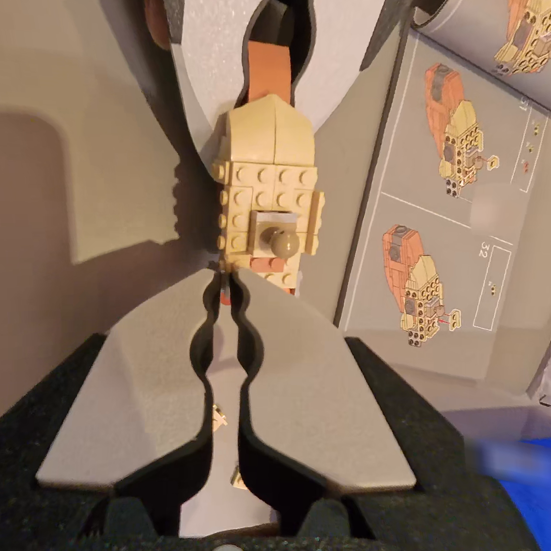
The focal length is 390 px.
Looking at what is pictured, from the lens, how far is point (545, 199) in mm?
303

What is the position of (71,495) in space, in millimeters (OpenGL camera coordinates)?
(-33, -35, -56)

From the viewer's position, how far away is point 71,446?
0.06m

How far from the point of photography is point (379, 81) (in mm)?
235

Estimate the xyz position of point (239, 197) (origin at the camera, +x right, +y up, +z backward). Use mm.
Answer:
(-15, 27, -140)

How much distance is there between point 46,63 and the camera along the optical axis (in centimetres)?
15.8

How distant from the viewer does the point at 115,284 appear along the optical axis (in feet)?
0.57

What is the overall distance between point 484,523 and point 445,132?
0.24 meters

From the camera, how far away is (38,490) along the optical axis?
0.06m

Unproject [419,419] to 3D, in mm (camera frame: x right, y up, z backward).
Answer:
(27, -29, -78)

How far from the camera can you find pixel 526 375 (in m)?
0.31

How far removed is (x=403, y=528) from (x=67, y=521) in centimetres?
5.0

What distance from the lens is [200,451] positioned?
6.7 cm

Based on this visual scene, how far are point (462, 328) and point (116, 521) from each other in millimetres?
259

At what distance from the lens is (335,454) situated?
0.224ft
